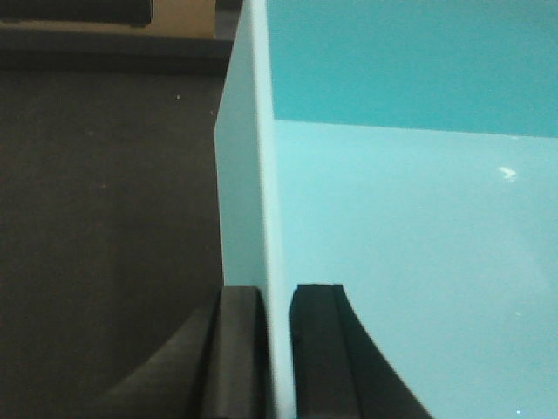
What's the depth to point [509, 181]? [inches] I'd say 10 inches.
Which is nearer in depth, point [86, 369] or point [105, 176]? Point [86, 369], by the look of it.
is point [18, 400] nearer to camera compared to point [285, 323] No.
